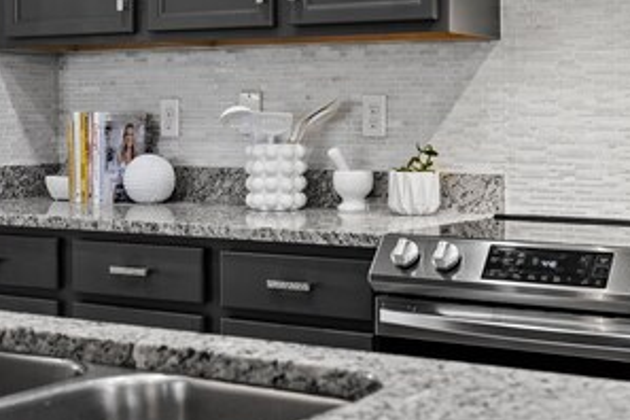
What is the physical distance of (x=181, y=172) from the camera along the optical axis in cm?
409

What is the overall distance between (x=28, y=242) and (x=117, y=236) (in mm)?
323

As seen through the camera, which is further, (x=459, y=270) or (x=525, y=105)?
(x=525, y=105)

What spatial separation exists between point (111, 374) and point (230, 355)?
143 mm

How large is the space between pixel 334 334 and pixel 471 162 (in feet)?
2.59

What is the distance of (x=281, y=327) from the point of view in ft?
10.4

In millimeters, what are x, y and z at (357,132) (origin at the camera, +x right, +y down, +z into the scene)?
(125, -228, 3778)

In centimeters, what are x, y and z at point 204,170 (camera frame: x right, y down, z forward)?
(-35, -12, 405)

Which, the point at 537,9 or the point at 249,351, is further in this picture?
the point at 537,9

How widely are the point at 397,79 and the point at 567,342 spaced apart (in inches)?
48.4

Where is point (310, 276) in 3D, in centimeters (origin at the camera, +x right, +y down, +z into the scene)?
(-1, 16, 309)

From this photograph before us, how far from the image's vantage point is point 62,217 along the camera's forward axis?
3483 millimetres

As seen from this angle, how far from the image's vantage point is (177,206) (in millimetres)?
3865

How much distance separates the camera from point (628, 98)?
3.35 metres

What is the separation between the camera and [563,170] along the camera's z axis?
11.4ft

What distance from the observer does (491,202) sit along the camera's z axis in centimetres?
358

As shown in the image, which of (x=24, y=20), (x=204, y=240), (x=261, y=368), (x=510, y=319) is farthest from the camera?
(x=24, y=20)

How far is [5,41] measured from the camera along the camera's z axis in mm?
4065

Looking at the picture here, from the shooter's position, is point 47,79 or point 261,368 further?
point 47,79

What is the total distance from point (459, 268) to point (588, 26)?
93 centimetres

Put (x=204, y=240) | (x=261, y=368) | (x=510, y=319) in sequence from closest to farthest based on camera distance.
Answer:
(x=261, y=368), (x=510, y=319), (x=204, y=240)

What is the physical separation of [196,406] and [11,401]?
0.72ft

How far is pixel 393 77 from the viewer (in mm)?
3705
